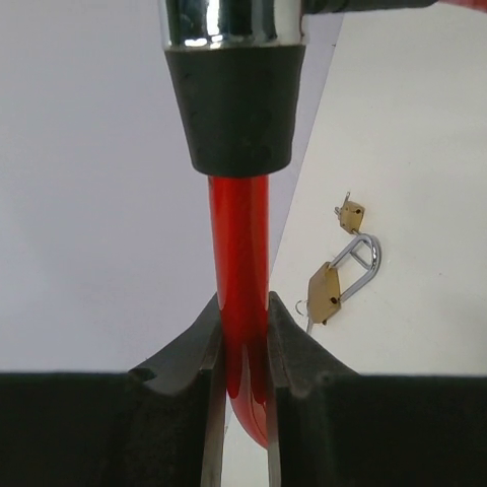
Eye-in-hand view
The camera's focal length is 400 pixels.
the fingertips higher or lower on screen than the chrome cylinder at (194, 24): Lower
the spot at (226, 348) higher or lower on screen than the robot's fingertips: Lower
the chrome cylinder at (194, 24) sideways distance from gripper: Left 0.6cm
